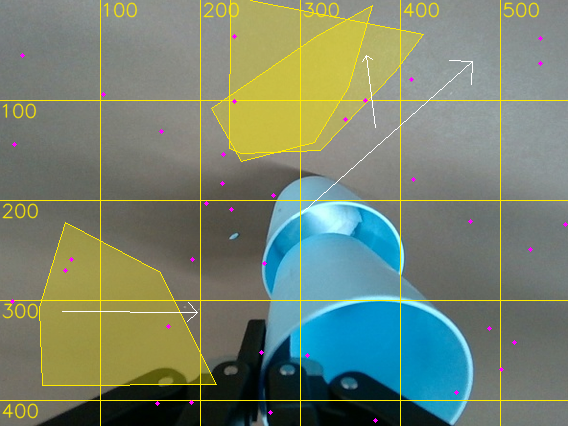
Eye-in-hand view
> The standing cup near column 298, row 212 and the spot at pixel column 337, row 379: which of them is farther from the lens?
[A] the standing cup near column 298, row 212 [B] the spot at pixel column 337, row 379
A
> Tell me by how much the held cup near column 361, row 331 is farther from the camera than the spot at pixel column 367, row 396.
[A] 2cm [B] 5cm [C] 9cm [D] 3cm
C
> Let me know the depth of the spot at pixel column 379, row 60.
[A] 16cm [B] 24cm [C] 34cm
B
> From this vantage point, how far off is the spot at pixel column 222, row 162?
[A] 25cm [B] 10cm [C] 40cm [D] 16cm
A
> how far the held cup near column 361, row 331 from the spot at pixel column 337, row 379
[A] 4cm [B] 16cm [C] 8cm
C
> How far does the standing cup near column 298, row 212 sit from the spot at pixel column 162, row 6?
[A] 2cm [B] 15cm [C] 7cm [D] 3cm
B
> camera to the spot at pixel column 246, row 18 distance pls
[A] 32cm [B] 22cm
B
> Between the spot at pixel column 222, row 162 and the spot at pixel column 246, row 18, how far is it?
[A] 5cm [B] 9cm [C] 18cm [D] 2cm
B
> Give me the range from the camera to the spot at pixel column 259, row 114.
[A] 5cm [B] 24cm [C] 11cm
B
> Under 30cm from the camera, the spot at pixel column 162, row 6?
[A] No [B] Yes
B
